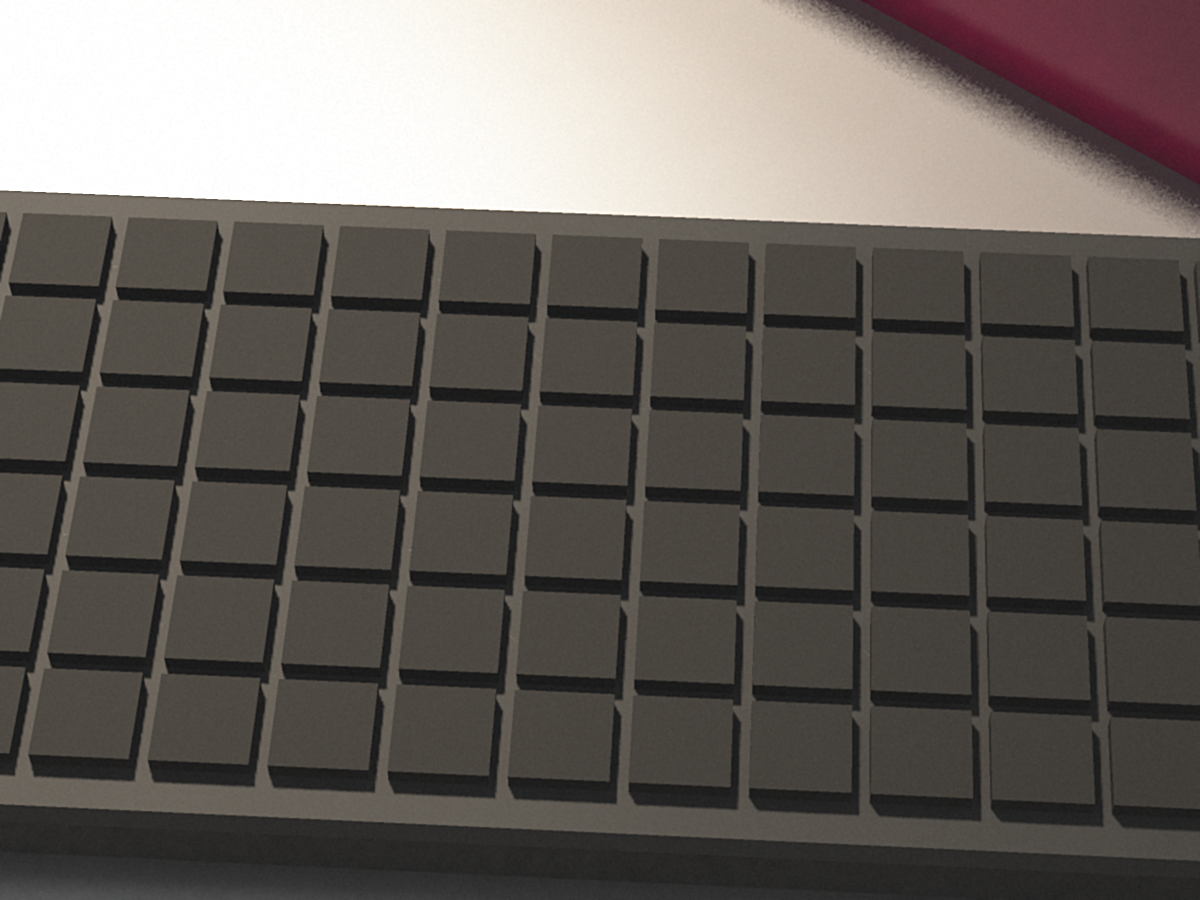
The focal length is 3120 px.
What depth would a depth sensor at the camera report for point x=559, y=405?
approx. 21.2 inches
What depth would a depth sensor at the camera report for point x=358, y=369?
approx. 21.2 inches
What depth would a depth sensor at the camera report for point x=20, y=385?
approx. 21.1 inches
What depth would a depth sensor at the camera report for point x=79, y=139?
approx. 23.3 inches
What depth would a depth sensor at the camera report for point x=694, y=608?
approx. 20.1 inches
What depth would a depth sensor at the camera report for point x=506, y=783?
approx. 19.4 inches
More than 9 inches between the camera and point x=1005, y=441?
yes
